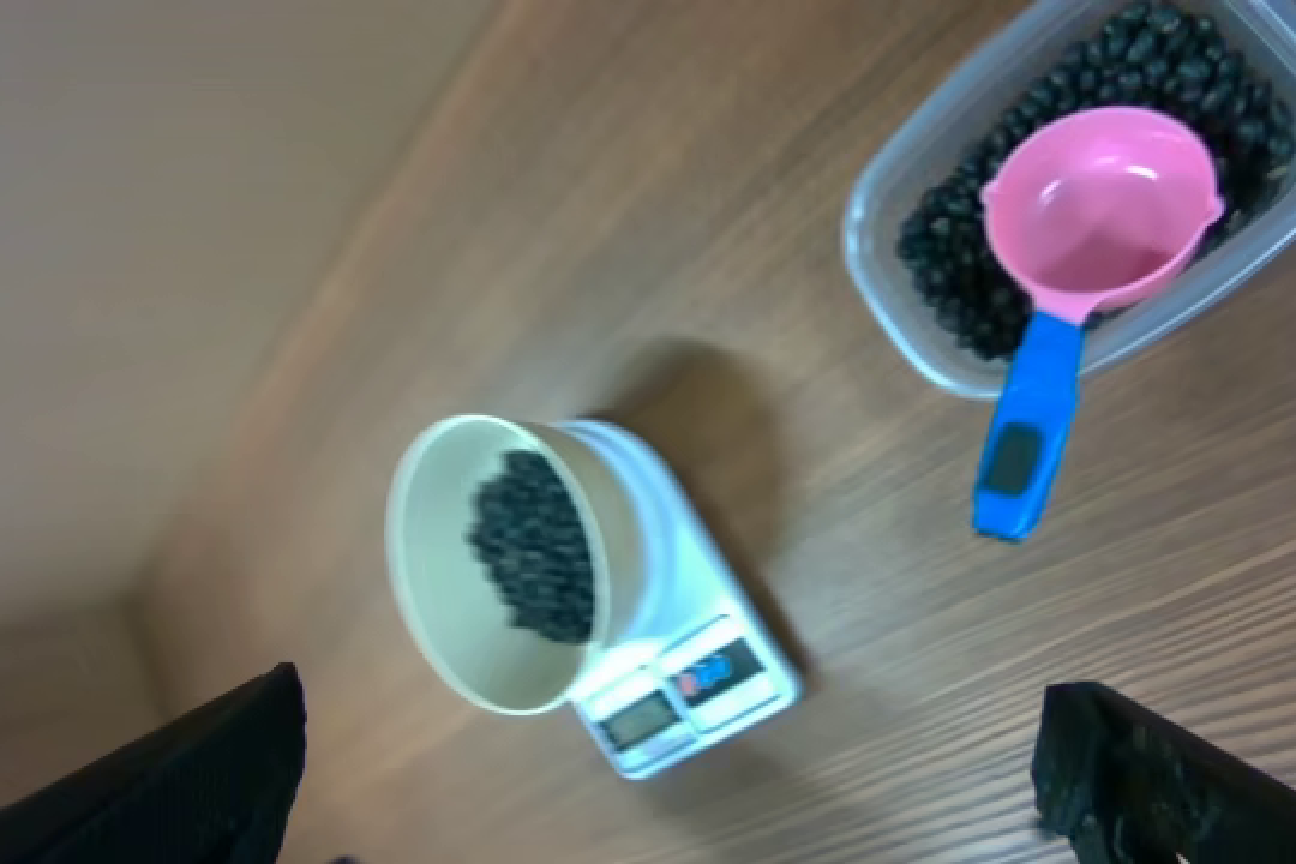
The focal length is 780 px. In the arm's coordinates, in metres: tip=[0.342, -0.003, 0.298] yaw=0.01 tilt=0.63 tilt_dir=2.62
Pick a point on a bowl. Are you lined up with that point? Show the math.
Bowl: at (512, 670)
Spot straight below the gripper: (1014, 467)
Offset right in the image ≈ -0.276 m
Offset up in the image ≈ -0.153 m
Image right, in the arm's axes = (cos(yaw), sin(yaw)) = (cos(0.01), sin(0.01)) = (1.000, 0.010)
Image up, in the arm's axes = (-sin(yaw), cos(yaw)) = (-0.010, 1.000)
Move = offset right * image right + offset up * image up = -0.276 * (1.000, 0.010) + (-0.153) * (-0.010, 1.000) = (-0.274, -0.156) m
Goal = tip + move = (0.342, -0.003) + (-0.274, -0.156) = (0.068, -0.159) m
Length of the move = sqrt((-0.274)^2 + (-0.156)^2) = 0.315 m
Lined up (within 0.02 m)? 0.315 >= 0.02, so no
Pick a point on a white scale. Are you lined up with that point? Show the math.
White scale: at (694, 680)
Spot straight below the gripper: (1014, 467)
Offset right in the image ≈ -0.182 m
Offset up in the image ≈ -0.156 m
Image right, in the arm's axes = (cos(yaw), sin(yaw)) = (cos(0.01), sin(0.01)) = (1.000, 0.010)
Image up, in the arm's axes = (-sin(yaw), cos(yaw)) = (-0.010, 1.000)
Move = offset right * image right + offset up * image up = -0.182 * (1.000, 0.010) + (-0.156) * (-0.010, 1.000) = (-0.180, -0.158) m
Goal = tip + move = (0.342, -0.003) + (-0.180, -0.158) = (0.162, -0.161) m
Length of the move = sqrt((-0.180)^2 + (-0.158)^2) = 0.240 m
Lined up (within 0.02 m)? 0.240 >= 0.02, so no
